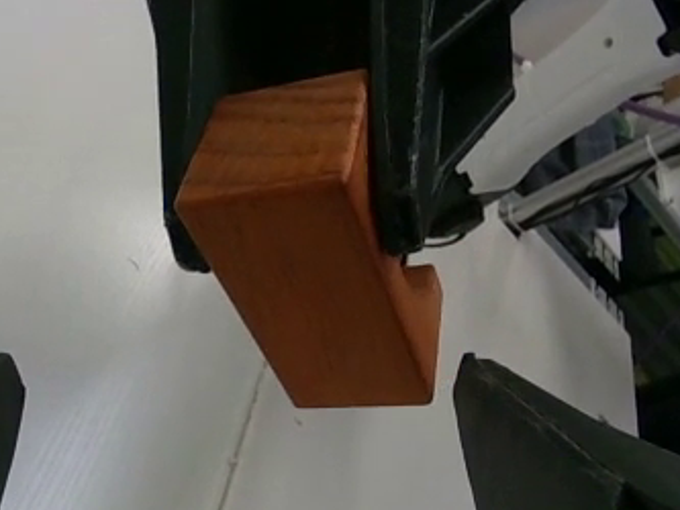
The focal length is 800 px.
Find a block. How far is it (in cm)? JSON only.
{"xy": [313, 247], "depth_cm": 13.0}
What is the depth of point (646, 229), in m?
1.866
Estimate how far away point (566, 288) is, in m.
1.094
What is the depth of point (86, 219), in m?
0.552
